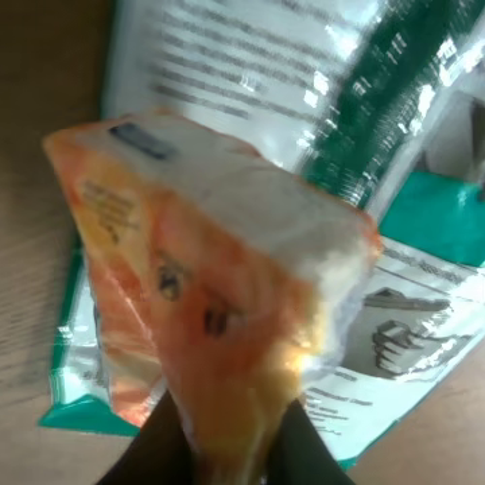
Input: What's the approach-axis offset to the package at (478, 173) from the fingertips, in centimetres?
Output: 3.0 centimetres
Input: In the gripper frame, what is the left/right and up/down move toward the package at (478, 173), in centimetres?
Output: 6.1 centimetres right; 4.3 centimetres up
